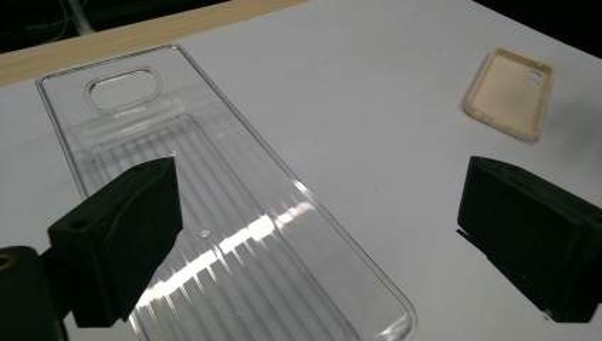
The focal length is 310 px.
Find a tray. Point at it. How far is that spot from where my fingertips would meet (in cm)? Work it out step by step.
Where the fingertips would meet: pixel (328, 175), depth: about 11.2 cm
Tray: pixel (509, 94), depth: about 37.7 cm
Ahead = object depth - fingertip depth = 37.7 - 11.2 = 26.5 cm
Right of the fingertips: about 24.7 cm
Down from the fingertips: about -9.6 cm
Total distance = sqrt(ahead^2 + right^2 + down^2) = sqrt(26.5^2 + 24.7^2 + (-9.6)^2) = 37.5 cm
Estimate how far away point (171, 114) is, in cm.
29.7
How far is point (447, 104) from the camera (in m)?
0.354
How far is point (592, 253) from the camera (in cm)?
6.0
